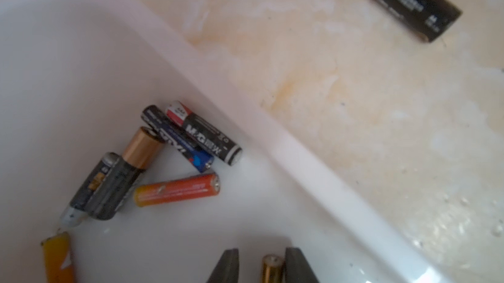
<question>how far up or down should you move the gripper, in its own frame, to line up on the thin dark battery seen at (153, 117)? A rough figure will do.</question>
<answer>5 cm up.</answer>
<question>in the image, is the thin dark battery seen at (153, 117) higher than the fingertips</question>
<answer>Yes.</answer>
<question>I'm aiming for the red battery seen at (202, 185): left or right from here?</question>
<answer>Left.</answer>
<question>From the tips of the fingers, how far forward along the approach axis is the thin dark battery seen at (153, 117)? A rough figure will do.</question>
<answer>3 cm.</answer>
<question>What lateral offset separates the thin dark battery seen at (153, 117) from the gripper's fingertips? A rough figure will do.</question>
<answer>5 cm left.</answer>
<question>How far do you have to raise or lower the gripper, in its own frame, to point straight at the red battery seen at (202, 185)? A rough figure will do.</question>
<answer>3 cm up.</answer>
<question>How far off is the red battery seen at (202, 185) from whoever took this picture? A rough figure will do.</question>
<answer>9 cm.</answer>
